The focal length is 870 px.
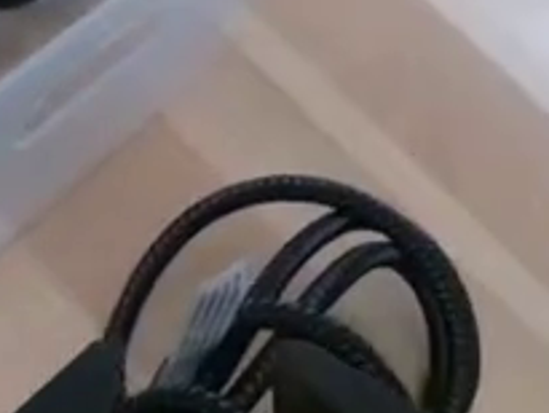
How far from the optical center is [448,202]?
0.776 feet

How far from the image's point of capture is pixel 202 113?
222 mm

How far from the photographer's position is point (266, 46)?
0.796 feet

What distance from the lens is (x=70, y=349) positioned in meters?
0.17

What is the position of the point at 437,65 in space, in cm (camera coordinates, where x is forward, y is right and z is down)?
(26.3, 4.5, -4.0)

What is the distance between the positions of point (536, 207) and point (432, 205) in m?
0.03

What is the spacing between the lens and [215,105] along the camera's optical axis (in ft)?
0.74

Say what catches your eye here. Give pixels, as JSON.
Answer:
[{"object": "black braided USB-C cable", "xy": [333, 266]}]

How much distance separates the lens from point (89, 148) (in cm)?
20.1

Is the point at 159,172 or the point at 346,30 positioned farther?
the point at 346,30

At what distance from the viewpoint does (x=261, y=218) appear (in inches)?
8.12

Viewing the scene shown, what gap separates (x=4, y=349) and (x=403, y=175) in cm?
11.5

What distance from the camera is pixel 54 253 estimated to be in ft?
0.60

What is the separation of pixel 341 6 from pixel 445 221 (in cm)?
7.2

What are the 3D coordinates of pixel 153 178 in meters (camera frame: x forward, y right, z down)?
(0.206, -0.029, -0.007)

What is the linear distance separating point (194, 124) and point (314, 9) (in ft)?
0.20
